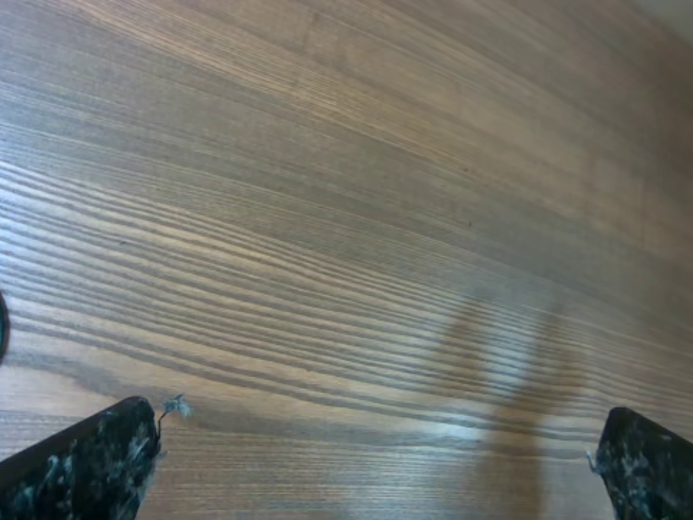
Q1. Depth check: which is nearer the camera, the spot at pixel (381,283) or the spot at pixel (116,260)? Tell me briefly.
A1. The spot at pixel (116,260) is nearer.

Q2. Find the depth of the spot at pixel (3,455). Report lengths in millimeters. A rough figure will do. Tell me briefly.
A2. 292 mm, roughly.

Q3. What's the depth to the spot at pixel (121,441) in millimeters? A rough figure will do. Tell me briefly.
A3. Its depth is about 87 mm.

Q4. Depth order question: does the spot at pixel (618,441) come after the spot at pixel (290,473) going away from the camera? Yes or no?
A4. no

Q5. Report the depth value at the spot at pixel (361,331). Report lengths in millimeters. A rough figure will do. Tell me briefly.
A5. The depth is 395 mm.

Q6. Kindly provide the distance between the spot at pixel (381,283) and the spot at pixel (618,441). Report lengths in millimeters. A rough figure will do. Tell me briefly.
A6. Around 326 mm.

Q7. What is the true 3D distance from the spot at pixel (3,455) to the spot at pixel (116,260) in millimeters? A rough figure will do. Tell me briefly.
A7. Approximately 131 mm.

